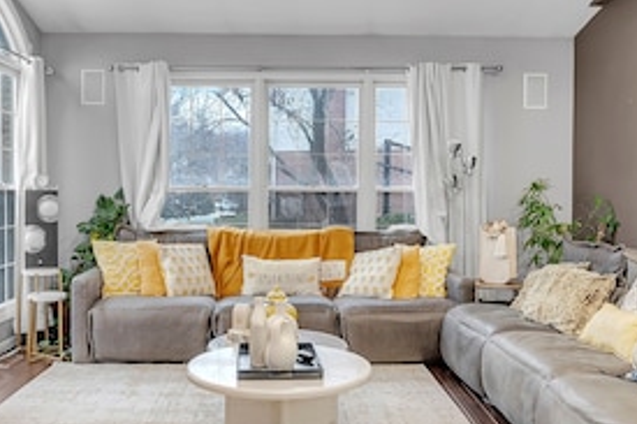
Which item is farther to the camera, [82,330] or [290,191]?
[290,191]

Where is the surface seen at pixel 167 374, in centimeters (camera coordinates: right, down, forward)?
(-94, 100, 457)

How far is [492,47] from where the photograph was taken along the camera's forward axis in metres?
5.92

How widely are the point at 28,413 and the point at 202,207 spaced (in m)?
2.45

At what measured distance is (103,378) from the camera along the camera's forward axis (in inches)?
175

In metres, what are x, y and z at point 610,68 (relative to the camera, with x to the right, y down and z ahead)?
(2.09, -1.04, 5.30)

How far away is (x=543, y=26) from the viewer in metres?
5.76

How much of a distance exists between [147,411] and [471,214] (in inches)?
119

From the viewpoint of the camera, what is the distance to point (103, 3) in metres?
5.32

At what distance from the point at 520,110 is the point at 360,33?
1.43 m

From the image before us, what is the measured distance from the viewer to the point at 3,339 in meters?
5.20

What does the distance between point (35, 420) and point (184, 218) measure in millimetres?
2449

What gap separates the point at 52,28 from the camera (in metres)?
5.67

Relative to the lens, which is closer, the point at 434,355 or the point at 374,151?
the point at 434,355

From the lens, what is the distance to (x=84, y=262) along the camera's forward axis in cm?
559

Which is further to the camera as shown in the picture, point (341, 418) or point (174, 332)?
point (174, 332)

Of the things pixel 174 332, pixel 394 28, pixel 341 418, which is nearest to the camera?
pixel 341 418

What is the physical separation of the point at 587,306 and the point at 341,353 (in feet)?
4.90

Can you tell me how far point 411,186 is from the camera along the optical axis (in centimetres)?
594

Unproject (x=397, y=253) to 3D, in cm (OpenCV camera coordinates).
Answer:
(55, 29, 526)

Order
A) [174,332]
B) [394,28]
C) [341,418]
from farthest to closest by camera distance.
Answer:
[394,28], [174,332], [341,418]

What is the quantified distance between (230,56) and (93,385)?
278cm

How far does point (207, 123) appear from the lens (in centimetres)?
588
